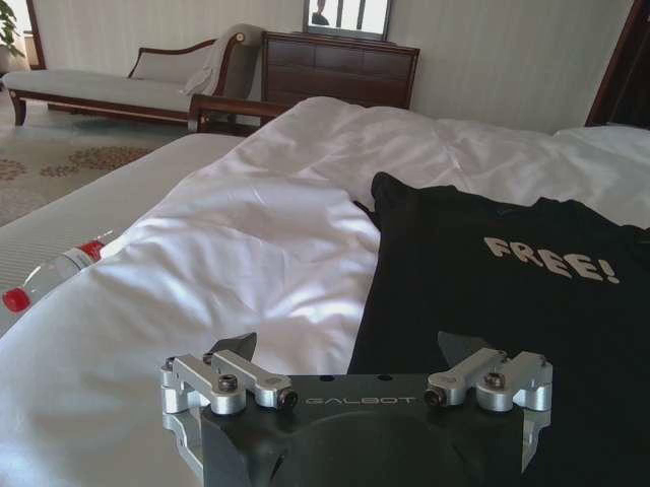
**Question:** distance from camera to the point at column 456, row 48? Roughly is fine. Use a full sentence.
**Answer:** Relative to the camera, the point at column 456, row 48 sits at a depth of 326 cm.

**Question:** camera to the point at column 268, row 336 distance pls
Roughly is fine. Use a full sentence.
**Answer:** The camera sees the point at column 268, row 336 at a depth of 36 cm.

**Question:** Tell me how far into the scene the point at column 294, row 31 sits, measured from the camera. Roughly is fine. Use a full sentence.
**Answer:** In this image, the depth of the point at column 294, row 31 is roughly 326 cm.

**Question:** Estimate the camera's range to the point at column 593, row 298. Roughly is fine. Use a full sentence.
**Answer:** The estimated depth of the point at column 593, row 298 from the camera is 46 cm.

